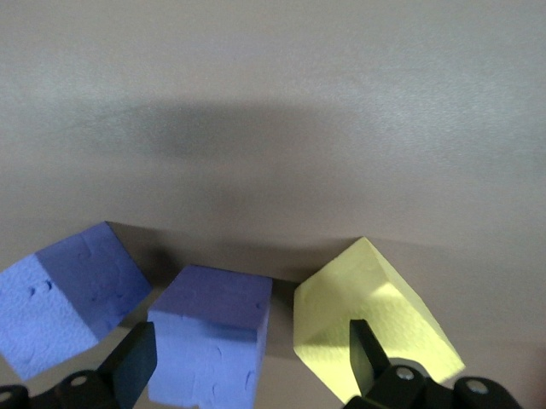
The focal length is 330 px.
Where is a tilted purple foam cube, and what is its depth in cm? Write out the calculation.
Location: (68, 307)
Edge pixels: (41, 251), (89, 348)
Span in pixels = √((89 − 41)² + (348 − 251)²) = 108 px
Real span ≈ 5.8 cm
Depth = focal length × real span ÷ span in pixels = 330 × 5.8 ÷ 108 = 17.7 cm
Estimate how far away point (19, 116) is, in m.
0.216
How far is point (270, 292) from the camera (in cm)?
20.5
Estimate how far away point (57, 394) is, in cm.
9.8
